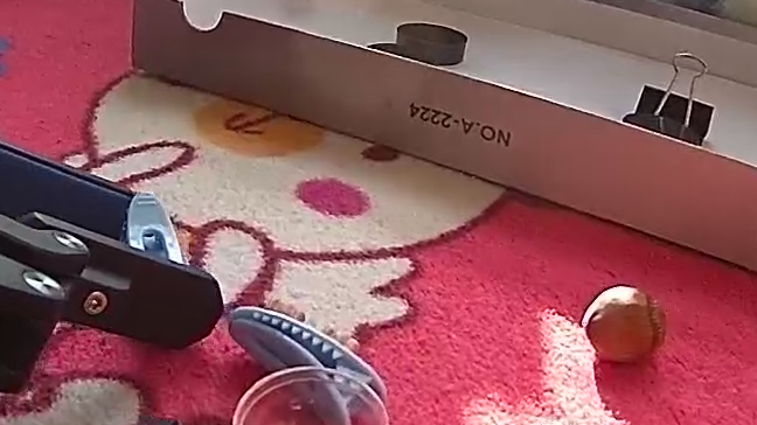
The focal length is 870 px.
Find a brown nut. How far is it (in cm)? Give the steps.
Position in the image: (625, 325)
Opposite edges: (595, 354), (650, 299)
Apparent size = sqrt((650 - 595)**2 + (354 - 299)**2) = 78 px
Actual size ~ 2.0 cm
Distance from the camera = focal length * actual size / apparent size = 870 * 2.0 / 78 = 22.3 cm
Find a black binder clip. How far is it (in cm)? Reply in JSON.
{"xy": [672, 111], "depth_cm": 36.0}
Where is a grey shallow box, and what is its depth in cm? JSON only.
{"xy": [483, 140], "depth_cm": 29.2}
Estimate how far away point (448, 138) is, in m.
0.298
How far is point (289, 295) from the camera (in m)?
0.227
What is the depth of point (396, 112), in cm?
30.4
